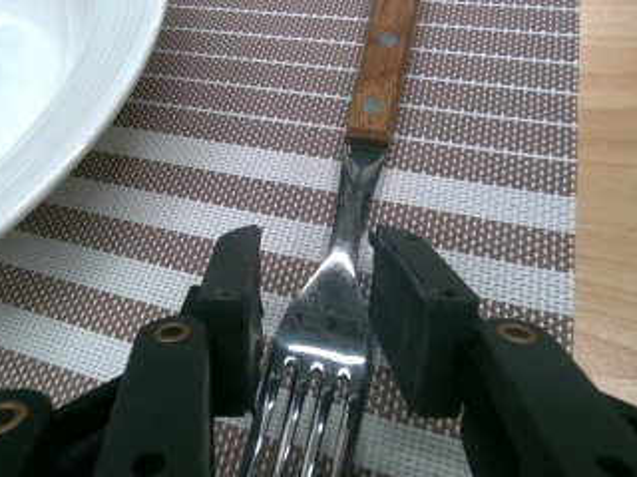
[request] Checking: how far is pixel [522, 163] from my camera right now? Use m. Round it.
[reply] 0.13 m
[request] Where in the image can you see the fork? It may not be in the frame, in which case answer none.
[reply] [327, 309]
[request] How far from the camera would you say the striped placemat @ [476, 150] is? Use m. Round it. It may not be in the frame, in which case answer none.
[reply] 0.13 m
